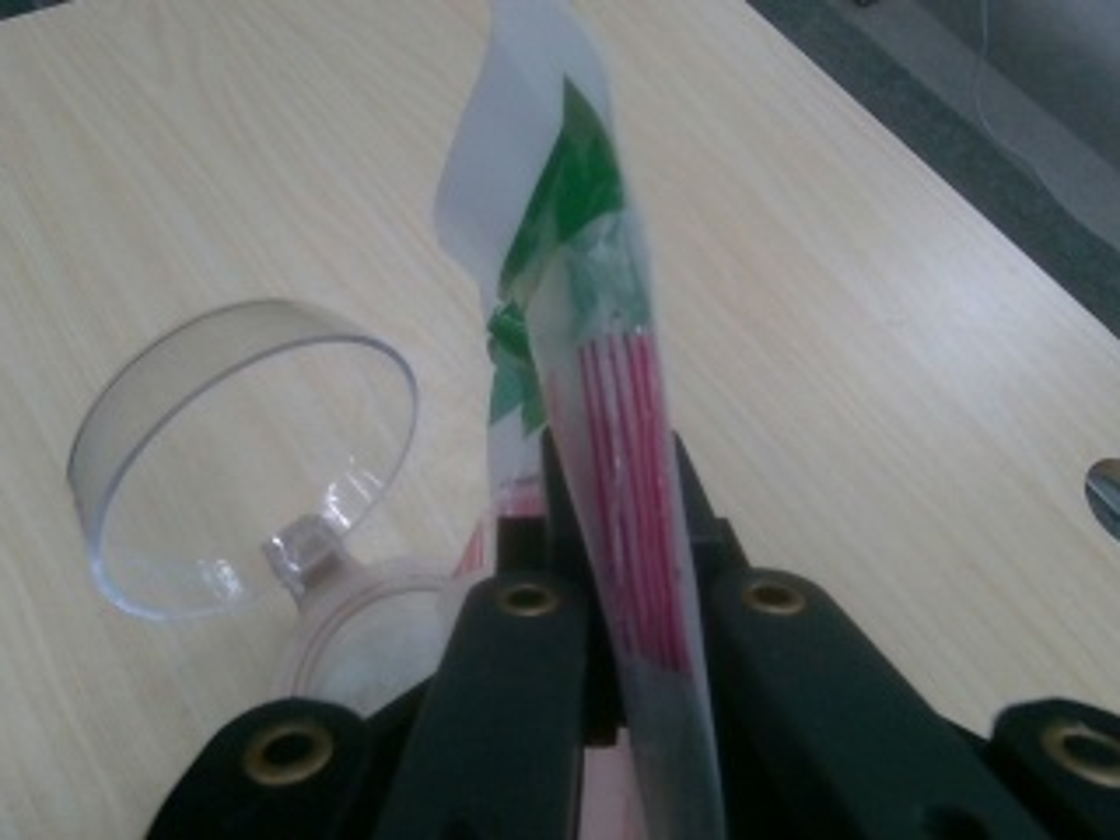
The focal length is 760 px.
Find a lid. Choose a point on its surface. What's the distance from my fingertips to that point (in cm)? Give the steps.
Where the fingertips would meet: pixel (590, 478), depth ≈ 11.2 cm
Lid: pixel (246, 432), depth ≈ 21.0 cm
Forward = object depth − fingertip depth = 21.0 − 11.2 = 9.8 cm
Right of the fingertips ≈ -8.7 cm
Down from the fingertips ≈ -0.5 cm
Distance = √(forward² + right² + down²) = √(9.8² + (-8.7)² + (-0.5)²) = 13.1 cm
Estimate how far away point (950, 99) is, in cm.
134.0
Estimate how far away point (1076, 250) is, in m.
1.24
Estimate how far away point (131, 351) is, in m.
0.33
